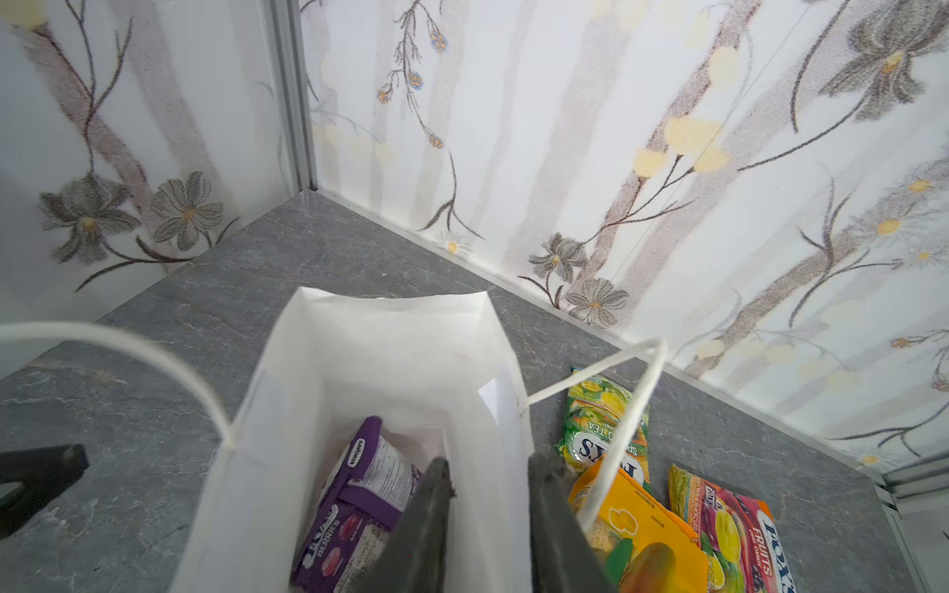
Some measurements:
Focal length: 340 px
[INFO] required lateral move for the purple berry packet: left
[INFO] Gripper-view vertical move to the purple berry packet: down
